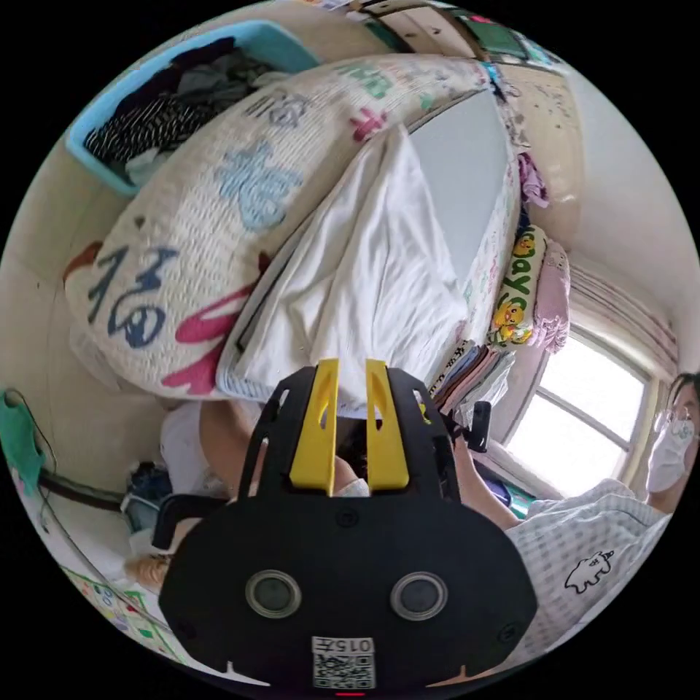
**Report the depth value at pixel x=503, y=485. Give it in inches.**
39.4 in

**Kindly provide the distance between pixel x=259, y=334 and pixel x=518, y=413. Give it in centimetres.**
184.7 cm

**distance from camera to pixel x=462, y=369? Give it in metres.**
0.715 m

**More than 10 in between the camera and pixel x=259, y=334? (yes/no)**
no

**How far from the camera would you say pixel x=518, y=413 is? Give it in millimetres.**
1279 mm

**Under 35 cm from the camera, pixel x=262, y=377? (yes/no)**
yes

